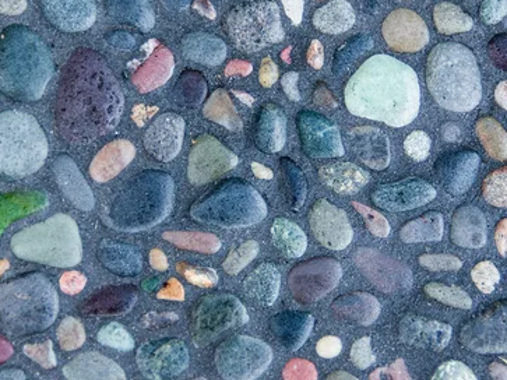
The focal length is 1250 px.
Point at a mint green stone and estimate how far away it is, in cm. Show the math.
Position in the image: (383, 91)
Endpoints: (349, 80), (418, 102)
Size in the image = sqrt((418 - 349)^2 + (102 - 80)^2) = 72 px
True size ≈ 1.7 cm
Depth = focal length * true size / size in the image = 1250 * 1.7 / 72 = 29.5 cm
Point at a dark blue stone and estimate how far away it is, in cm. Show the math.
Position in the image: (87, 98)
Endpoints: (85, 141), (90, 49)
Size in the image = sqrt((90 - 85)^2 + (141 - 49)^2) = 92 px
True size ≈ 2.1 cm
Depth = focal length * true size / size in the image = 1250 * 2.1 / 92 = 28.5 cm
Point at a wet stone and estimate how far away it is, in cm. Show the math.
Position in the image: (20, 63)
Endpoints: (11, 25), (30, 101)
Size in the image = sqrt((30 - 11)^2 + (101 - 25)^2) = 78 px
True size ≈ 1.7 cm
Depth = focal length * true size / size in the image = 1250 * 1.7 / 78 = 27.2 cm
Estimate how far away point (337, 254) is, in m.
0.29
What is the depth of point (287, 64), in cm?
28.6
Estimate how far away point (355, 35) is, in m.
0.29
